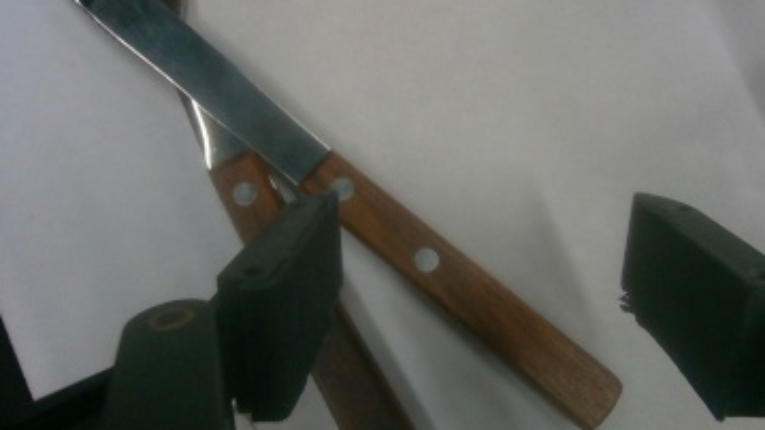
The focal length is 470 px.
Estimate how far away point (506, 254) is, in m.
0.130
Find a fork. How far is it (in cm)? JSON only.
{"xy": [367, 409], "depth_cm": 11.7}
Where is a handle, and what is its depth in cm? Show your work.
Position in the image: (525, 339)
Endpoints: (320, 165), (607, 410)
Span in the image = √((607 - 320)² + (410 - 165)²) = 377 px
Physical span ≈ 9.7 cm
Depth = focal length × physical span / span in the image = 470 × 9.7 / 377 = 12.1 cm
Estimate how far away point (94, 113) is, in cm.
12.6
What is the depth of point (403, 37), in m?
0.133
